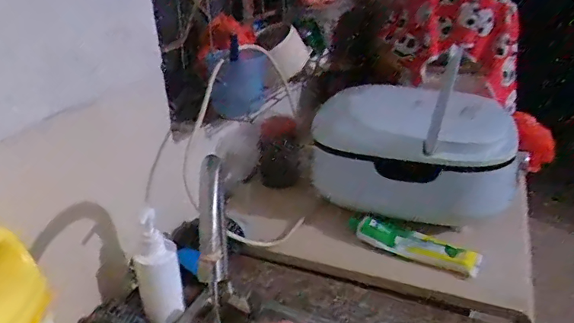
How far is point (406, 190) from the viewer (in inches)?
27.57

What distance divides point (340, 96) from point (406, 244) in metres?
0.33

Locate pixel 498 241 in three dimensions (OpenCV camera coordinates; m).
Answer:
(0.335, 0.127, 0.738)

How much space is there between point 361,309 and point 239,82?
0.41 meters

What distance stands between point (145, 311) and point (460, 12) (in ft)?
2.79

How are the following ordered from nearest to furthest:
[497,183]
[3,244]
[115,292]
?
[3,244] → [115,292] → [497,183]

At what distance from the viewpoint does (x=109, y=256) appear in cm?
59.3

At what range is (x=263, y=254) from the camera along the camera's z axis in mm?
694

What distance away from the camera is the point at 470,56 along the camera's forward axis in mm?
973

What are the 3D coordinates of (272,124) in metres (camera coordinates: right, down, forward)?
(-0.027, -0.068, 0.862)

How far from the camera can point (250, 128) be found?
2.787ft

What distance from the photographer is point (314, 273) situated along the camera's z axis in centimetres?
68.2

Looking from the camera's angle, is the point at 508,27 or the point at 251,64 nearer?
the point at 251,64

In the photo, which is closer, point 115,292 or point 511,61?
point 115,292

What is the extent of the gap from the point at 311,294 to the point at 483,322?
0.722 ft

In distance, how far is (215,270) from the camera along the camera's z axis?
1.274 ft

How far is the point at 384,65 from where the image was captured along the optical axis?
1.19 m

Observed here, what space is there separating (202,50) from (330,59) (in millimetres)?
364

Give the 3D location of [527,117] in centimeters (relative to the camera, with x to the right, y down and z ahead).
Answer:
(46.1, -8.4, 89.3)

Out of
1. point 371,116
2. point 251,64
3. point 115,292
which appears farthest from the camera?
point 371,116

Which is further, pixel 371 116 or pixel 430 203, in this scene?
pixel 371 116

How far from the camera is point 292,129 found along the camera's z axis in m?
0.89

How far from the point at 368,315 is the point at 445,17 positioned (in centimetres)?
71.1
